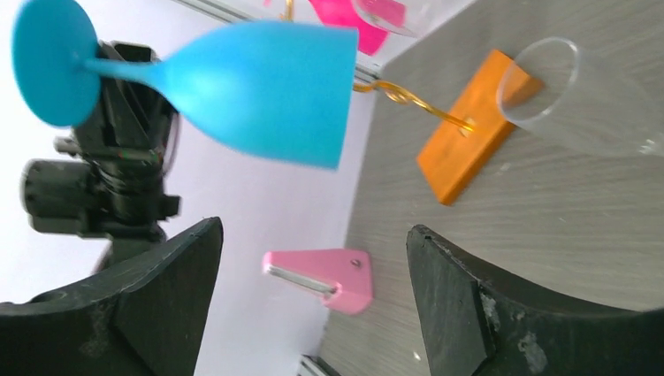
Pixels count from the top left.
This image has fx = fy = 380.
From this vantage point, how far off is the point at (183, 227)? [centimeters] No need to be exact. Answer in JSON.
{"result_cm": 81}
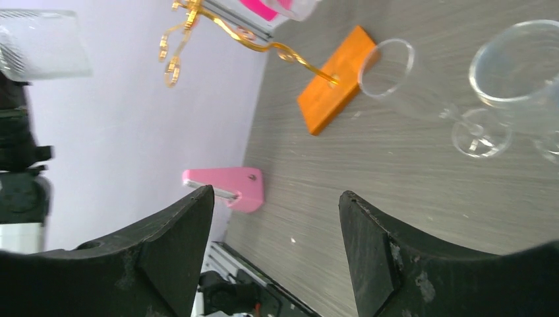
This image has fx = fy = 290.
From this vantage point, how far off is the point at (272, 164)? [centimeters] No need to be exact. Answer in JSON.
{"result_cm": 75}
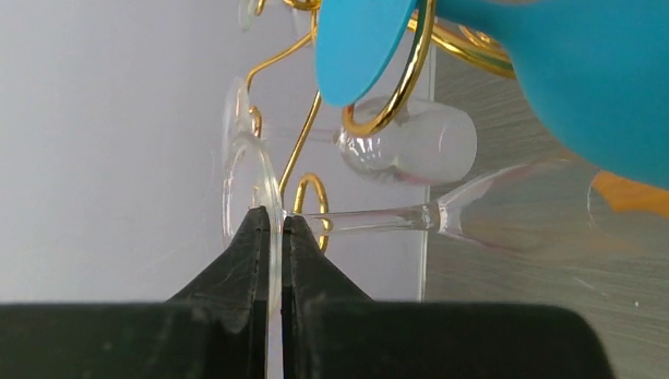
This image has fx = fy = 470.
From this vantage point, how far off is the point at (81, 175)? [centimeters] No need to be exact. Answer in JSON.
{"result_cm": 57}
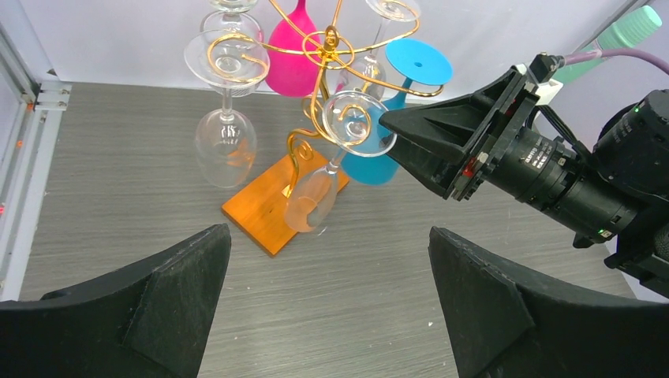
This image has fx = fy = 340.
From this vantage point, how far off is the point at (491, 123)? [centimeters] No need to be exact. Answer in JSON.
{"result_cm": 28}
